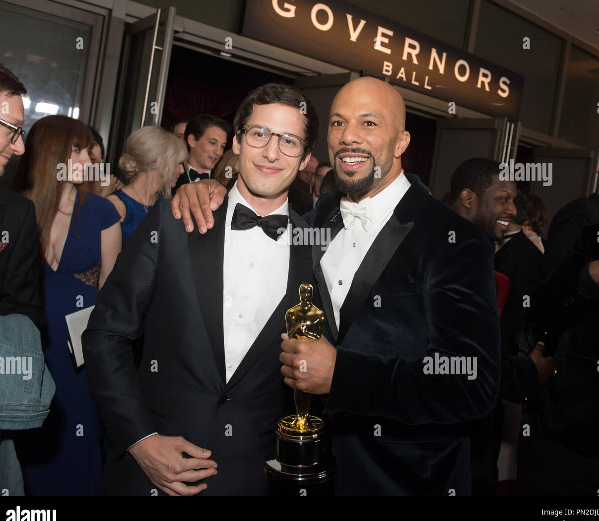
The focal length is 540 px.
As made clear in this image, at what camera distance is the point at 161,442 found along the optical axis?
1.42 m

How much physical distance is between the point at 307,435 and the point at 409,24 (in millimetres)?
6641

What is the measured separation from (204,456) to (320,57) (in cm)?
467

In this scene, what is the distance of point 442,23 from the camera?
23.7 ft

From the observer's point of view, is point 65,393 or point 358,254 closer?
point 358,254

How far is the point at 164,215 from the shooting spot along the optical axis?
1598mm

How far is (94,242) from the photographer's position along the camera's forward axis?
2.58m

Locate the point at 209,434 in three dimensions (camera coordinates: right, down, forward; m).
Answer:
(-0.25, 0.47, 1.49)

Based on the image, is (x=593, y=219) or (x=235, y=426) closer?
(x=235, y=426)

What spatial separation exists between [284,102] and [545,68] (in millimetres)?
8352

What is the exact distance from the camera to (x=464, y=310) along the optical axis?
1299mm

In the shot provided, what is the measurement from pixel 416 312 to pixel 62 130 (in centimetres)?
190

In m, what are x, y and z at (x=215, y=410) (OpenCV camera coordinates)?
(-0.23, 0.41, 1.49)

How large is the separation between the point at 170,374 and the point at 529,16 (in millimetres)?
8561

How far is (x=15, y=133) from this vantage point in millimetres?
1566

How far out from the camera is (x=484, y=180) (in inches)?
105

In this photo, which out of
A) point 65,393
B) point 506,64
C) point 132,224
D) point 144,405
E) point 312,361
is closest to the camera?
point 312,361

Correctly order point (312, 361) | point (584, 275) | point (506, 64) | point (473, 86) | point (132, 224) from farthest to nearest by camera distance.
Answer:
point (506, 64), point (473, 86), point (132, 224), point (584, 275), point (312, 361)

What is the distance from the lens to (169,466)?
1.40 m

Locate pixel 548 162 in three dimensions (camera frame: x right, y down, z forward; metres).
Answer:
(3.93, -1.55, 8.56)

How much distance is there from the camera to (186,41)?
5.33 meters

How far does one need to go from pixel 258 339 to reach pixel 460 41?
7130 mm

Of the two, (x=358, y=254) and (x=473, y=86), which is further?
(x=473, y=86)
